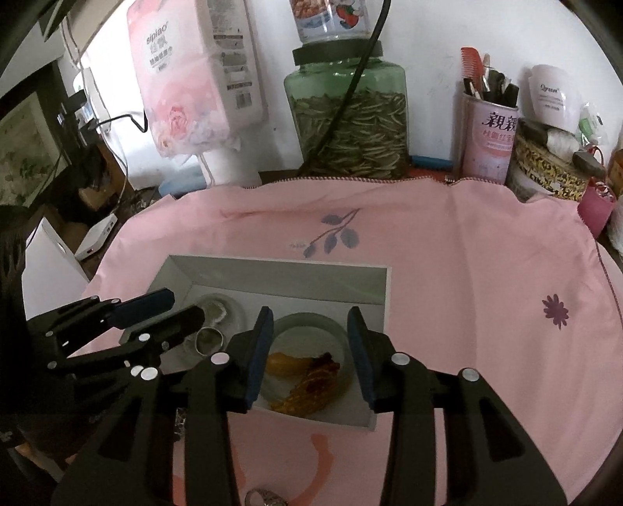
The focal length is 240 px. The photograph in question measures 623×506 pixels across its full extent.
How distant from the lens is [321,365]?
0.129 metres

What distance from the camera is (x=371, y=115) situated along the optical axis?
0.174 m

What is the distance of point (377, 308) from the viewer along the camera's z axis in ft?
0.541

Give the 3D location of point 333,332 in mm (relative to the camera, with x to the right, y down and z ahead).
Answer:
(17, 53, 157)

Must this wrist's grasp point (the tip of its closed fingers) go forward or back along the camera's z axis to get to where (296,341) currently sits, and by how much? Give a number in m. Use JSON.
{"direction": "forward", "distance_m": 0.029}

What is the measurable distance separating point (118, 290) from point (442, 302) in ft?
1.190

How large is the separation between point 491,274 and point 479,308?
0.121ft

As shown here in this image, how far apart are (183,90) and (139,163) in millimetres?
375

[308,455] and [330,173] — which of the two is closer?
[308,455]

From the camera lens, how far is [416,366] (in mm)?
70

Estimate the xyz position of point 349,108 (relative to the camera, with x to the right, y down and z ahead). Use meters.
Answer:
(0.033, -0.123, 0.172)

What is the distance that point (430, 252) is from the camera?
0.188 m

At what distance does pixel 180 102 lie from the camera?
0.191 metres

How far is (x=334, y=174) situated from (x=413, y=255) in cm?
11.1

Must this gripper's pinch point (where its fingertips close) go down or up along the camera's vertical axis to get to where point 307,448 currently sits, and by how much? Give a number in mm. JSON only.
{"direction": "down", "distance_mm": 82}

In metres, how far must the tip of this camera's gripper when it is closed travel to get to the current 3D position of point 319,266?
0.036

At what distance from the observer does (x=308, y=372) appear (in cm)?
13.0

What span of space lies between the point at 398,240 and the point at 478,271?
0.257 feet

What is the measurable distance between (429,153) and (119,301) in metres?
0.360

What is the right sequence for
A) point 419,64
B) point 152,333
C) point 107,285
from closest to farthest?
point 152,333 → point 419,64 → point 107,285

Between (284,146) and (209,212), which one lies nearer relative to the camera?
(209,212)

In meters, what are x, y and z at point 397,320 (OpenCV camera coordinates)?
(0.062, 0.046, 0.157)

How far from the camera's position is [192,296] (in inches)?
8.15

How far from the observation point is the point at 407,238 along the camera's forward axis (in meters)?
0.203

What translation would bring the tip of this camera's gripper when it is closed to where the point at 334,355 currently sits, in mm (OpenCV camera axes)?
(15, 29, 16)

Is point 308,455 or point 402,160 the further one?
point 402,160

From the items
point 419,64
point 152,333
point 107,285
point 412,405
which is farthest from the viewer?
point 107,285
